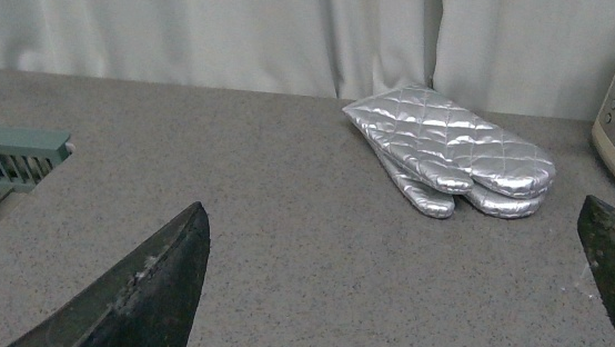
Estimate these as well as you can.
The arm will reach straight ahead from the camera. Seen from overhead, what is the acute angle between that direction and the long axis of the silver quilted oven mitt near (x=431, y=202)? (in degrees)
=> 34
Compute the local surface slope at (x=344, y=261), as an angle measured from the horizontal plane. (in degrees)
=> 0
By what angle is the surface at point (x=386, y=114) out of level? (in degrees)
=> 8
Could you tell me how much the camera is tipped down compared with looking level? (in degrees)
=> 39
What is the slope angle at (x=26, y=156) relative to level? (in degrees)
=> 88
